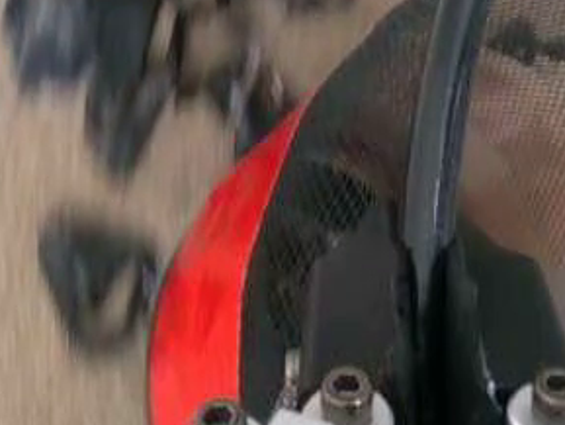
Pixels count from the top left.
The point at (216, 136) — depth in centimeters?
40.8 cm
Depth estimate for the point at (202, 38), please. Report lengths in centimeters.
41.3 cm
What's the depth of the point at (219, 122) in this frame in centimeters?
40.9 cm
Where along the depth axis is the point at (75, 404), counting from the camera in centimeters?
36.9 cm
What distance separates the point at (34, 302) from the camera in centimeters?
37.3 cm
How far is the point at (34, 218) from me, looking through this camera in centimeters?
38.0 cm
